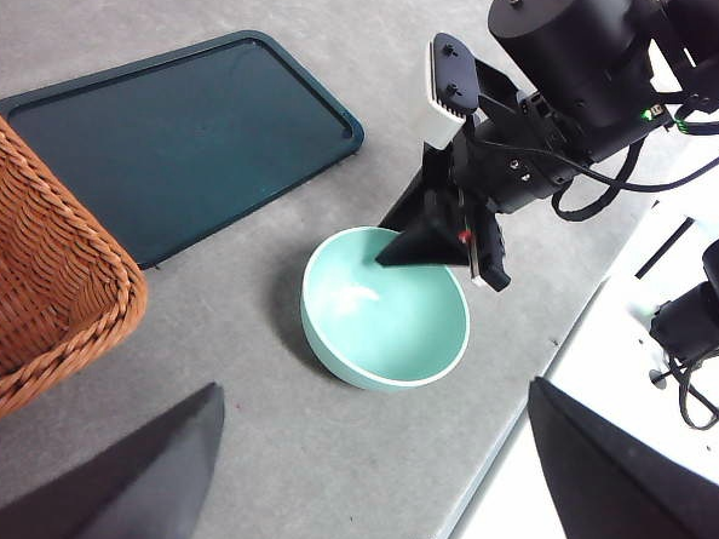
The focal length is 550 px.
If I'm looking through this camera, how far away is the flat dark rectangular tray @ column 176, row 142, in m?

around 0.441 metres

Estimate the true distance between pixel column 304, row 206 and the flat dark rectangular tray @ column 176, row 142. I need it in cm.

around 11.2 centimetres

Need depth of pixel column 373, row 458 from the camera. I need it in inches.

around 14.4 inches

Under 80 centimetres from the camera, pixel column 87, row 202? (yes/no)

yes

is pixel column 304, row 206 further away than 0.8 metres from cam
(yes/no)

no

